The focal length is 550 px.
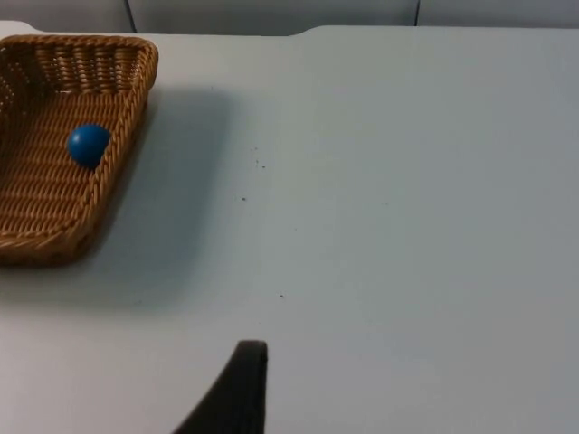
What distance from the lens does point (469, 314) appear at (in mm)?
441

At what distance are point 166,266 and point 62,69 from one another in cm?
29.6

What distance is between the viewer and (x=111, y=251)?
1.640 feet

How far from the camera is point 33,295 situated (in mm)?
472

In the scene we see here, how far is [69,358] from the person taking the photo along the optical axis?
43.2cm

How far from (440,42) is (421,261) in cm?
35.7

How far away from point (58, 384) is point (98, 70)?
365mm

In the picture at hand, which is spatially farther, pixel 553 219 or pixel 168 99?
pixel 168 99

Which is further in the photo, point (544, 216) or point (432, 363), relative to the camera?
point (544, 216)

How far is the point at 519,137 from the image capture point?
0.577 meters

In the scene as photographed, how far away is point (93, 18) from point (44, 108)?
241 millimetres

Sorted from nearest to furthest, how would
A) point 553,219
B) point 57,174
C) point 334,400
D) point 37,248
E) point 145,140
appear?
1. point 334,400
2. point 37,248
3. point 553,219
4. point 57,174
5. point 145,140

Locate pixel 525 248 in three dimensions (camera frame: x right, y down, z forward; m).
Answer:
(0.205, 0.013, 0.483)

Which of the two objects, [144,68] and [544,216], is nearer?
[544,216]

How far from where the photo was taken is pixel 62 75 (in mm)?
633

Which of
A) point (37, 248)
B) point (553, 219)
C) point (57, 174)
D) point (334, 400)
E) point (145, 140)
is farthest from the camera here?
point (145, 140)

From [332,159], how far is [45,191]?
28.5 cm

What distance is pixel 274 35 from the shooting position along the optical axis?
0.793m

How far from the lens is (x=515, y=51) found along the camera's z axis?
683mm

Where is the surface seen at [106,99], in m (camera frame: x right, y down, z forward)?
(-0.207, -0.151, 0.630)

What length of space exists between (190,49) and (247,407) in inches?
27.40

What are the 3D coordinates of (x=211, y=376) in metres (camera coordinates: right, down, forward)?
(-0.058, 0.108, 0.416)

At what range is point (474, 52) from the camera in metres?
0.685
